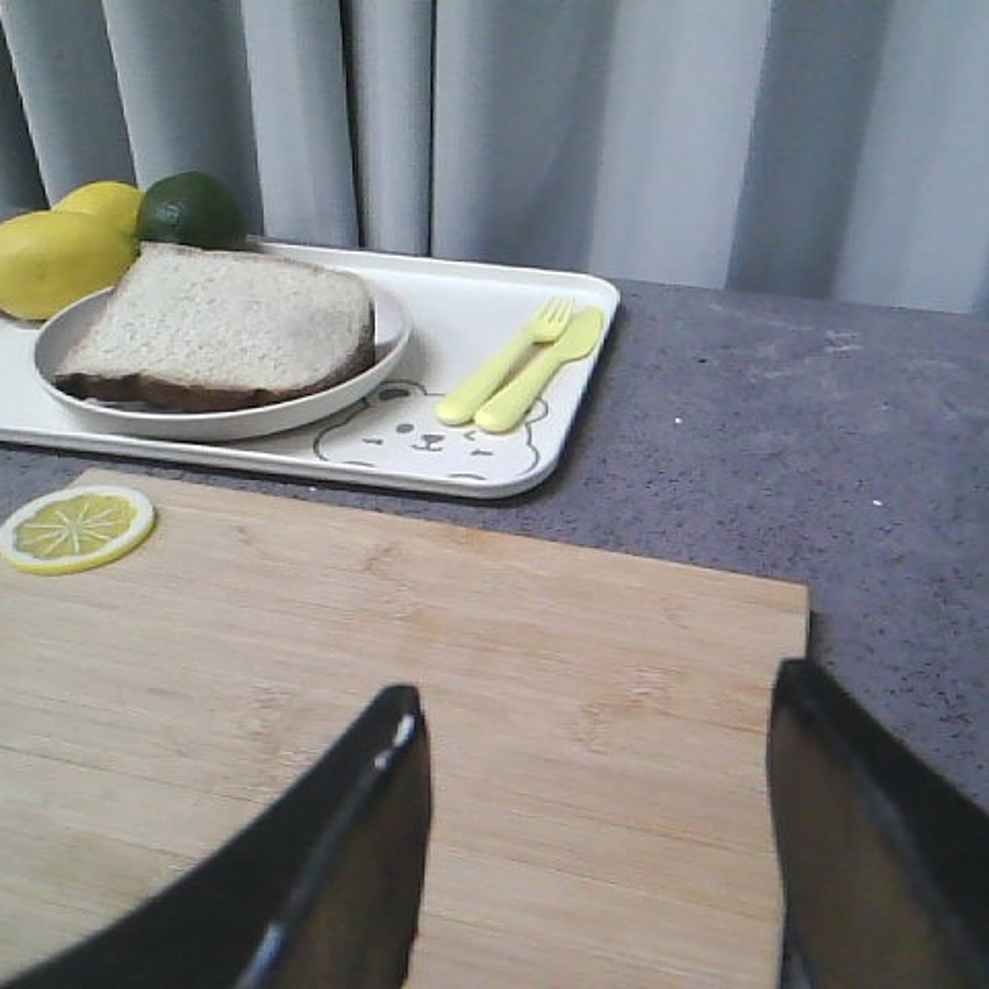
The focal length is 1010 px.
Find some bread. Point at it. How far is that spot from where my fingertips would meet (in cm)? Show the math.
Where the fingertips would meet: pixel (613, 749), depth ≈ 11.7 cm
Bread: pixel (207, 330), depth ≈ 51.3 cm
Forward = object depth − fingertip depth = 51.3 − 11.7 = 39.6 cm
Right of the fingertips ≈ -19.4 cm
Down from the fingertips ≈ -10.3 cm
Distance = √(forward² + right² + down²) = √(39.6² + (-19.4)² + (-10.3)²) = 45.3 cm
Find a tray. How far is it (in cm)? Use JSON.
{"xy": [466, 308], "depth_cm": 66.0}
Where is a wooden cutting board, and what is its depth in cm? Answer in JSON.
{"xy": [128, 705], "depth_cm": 34.6}
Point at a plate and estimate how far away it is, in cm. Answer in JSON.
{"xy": [114, 417], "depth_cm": 48.2}
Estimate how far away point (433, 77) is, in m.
0.689
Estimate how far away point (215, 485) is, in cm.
48.1
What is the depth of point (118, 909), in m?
0.283
